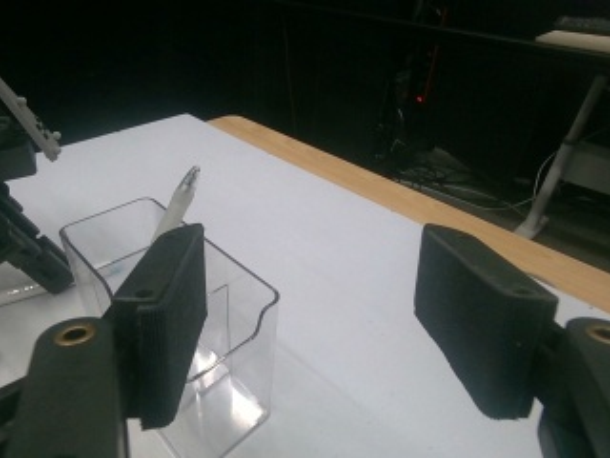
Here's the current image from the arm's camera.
The spot at pixel (212, 233) closer than the box near (244, 323)?
No
From where this photo was taken, how far away is the spot at pixel (605, 147)? Round it.
Looking through the camera, the spot at pixel (605, 147) is about 156cm away.
Depth reading at the spot at pixel (121, 58)? Round it.
The scene depth at the spot at pixel (121, 58) is 100cm.
How much larger is the depth of the spot at pixel (279, 71) than that of the spot at pixel (210, 88)? Round it.
Measured from the camera, the spot at pixel (279, 71) sits behind the spot at pixel (210, 88) by 24cm.
Tell me which of the spot at pixel (456, 138) and the spot at pixel (243, 220) sits nearer to the lens.
For the spot at pixel (456, 138) versus the spot at pixel (243, 220), closer to the camera is the spot at pixel (243, 220).
What's the distance between the box near (244, 323) and the spot at pixel (121, 58)? Round it.
In the real scene, the box near (244, 323) and the spot at pixel (121, 58) are separated by 100cm, point to point.
